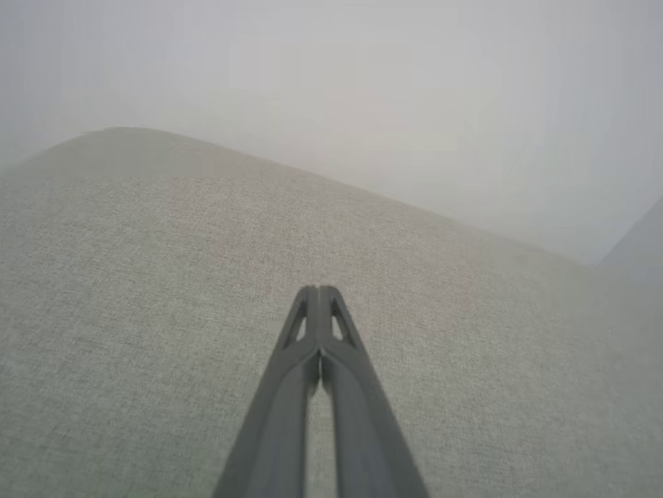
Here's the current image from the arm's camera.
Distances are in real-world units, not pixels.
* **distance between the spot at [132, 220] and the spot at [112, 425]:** 16.3 centimeters
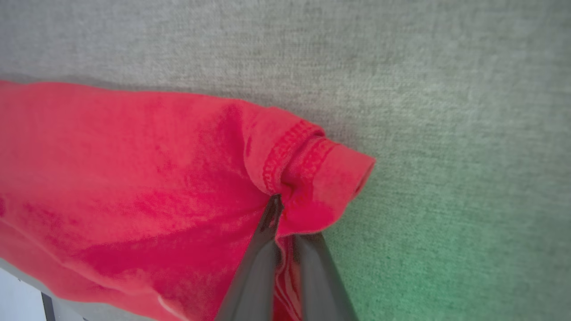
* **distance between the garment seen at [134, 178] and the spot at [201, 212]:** 3.8 centimeters
